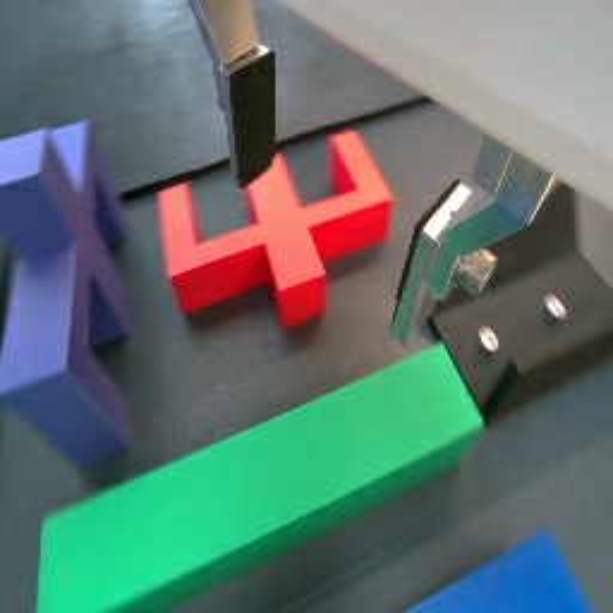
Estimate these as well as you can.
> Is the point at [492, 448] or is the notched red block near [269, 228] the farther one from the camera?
Between the notched red block near [269, 228] and the point at [492, 448], the one that lies farther from the camera is the notched red block near [269, 228].
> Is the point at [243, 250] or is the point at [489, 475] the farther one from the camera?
Between the point at [489, 475] and the point at [243, 250], the one that lies farther from the camera is the point at [243, 250].
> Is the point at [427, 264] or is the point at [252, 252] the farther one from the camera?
Between the point at [252, 252] and the point at [427, 264], the one that lies farther from the camera is the point at [252, 252].
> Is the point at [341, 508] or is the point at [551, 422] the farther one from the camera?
Between the point at [551, 422] and the point at [341, 508], the one that lies farther from the camera is the point at [551, 422].
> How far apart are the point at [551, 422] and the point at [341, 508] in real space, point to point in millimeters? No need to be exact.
In the real scene, the point at [551, 422] and the point at [341, 508] are separated by 131 millimetres, point to point.
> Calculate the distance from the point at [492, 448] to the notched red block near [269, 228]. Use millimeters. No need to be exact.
The distance from the point at [492, 448] to the notched red block near [269, 228] is 165 millimetres.
